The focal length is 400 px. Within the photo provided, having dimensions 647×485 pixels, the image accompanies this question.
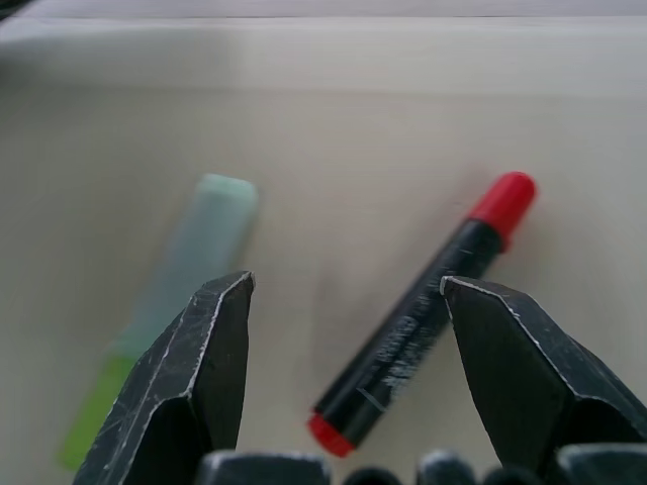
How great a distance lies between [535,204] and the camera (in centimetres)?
15.1

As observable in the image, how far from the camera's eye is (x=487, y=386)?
79mm

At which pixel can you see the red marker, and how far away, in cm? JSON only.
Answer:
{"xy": [425, 313], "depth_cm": 12.7}

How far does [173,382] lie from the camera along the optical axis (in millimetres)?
59

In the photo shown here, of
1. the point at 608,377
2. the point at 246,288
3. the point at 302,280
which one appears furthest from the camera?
the point at 302,280

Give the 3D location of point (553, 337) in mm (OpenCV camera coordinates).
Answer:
(40, 16, 67)

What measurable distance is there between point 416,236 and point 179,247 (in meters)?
0.09

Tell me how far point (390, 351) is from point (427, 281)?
0.03 metres

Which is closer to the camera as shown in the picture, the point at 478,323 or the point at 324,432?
the point at 478,323

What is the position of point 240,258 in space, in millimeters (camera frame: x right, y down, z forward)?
(-30, 6, 152)

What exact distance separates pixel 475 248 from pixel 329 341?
0.193 ft

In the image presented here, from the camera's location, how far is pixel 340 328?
13.8cm

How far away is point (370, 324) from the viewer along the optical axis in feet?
0.45

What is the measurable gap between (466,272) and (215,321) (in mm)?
92

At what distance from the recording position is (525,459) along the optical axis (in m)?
0.07

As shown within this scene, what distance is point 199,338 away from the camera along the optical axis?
66mm

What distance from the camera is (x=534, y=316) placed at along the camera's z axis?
0.07 meters

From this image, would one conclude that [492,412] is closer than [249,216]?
Yes
